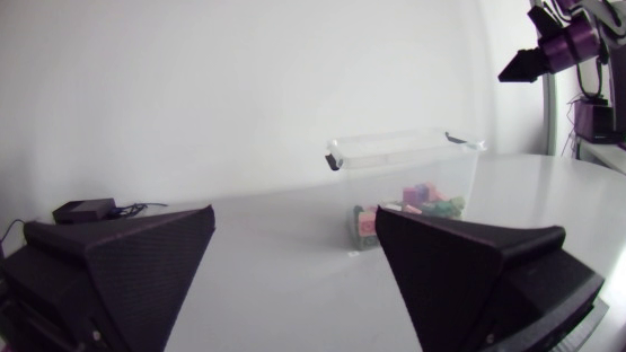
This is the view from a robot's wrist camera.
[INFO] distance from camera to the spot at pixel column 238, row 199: 0.754 metres
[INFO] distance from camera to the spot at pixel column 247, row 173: 0.761 metres
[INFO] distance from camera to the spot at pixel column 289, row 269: 0.418 metres
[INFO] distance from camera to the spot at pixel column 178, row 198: 0.741 metres
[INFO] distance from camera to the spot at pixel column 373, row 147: 0.544 metres
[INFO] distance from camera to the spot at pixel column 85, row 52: 0.531 metres
